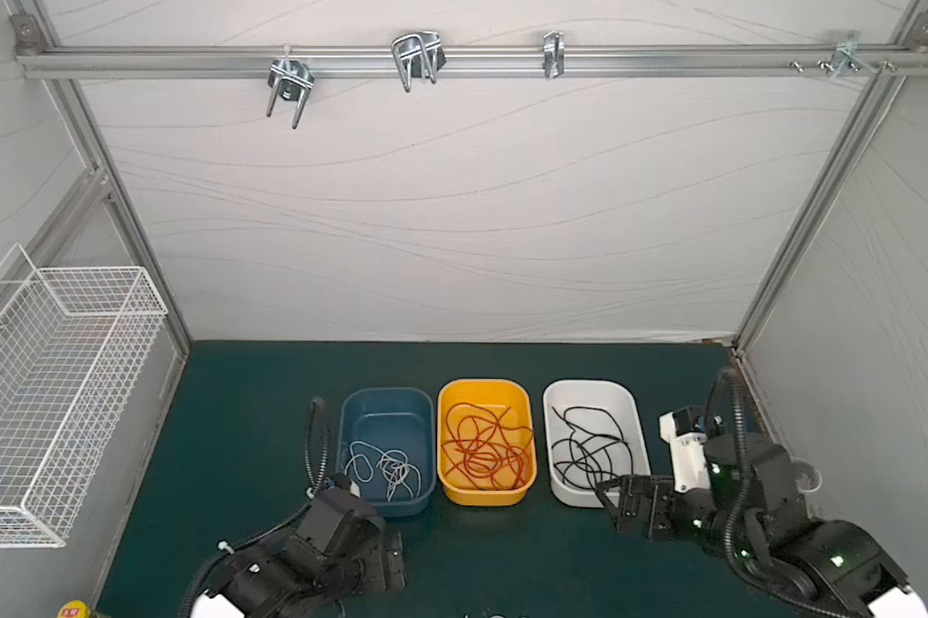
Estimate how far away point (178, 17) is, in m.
0.793
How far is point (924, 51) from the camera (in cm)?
79.2
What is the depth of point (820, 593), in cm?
46.8
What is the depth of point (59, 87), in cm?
83.6
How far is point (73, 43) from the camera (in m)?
0.820
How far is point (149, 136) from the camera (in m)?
0.916
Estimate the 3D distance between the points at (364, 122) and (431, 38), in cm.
16.8
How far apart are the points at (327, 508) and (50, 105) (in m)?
0.748
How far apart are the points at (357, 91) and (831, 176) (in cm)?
77.4
